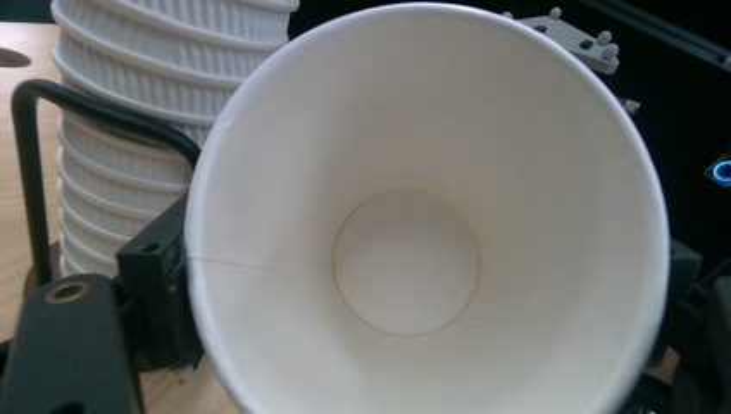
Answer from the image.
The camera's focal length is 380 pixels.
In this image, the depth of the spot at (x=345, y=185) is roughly 11.3 cm.
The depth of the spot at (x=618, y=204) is 7.1 cm.
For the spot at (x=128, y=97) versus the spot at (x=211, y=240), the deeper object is the spot at (x=128, y=97).
